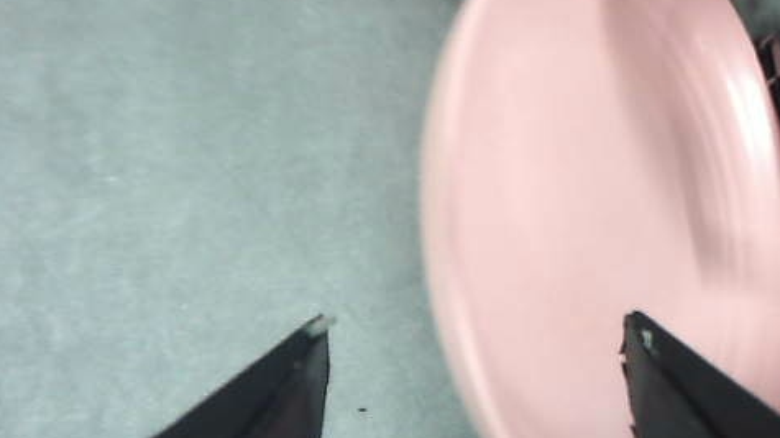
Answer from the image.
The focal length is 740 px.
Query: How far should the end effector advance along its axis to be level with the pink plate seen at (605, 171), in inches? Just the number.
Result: 5.6
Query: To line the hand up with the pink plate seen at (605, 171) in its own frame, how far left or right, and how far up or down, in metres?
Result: 0.045 right, 0.026 down
